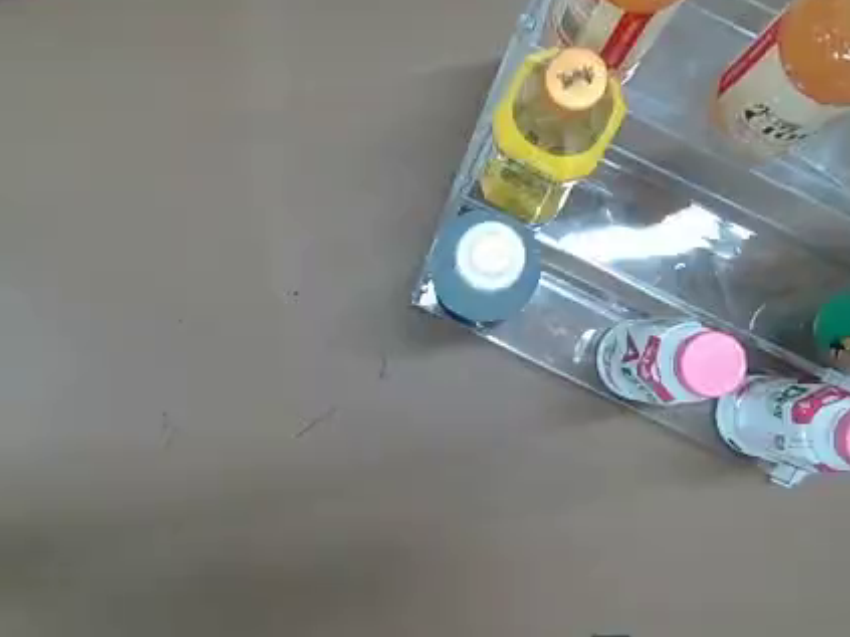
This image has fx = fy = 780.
With the gripper fingers opening to 4 cm, is the orange cap at x=575, y=71 narrow enough to fit between them?
yes
Camera stays still; the small yellow bottle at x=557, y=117 moves. Right or left to be horizontally centred?
left
In this wrist photo, which way must the orange cap at x=575, y=71 be shifted sideways to sit at the horizontal centre?
left
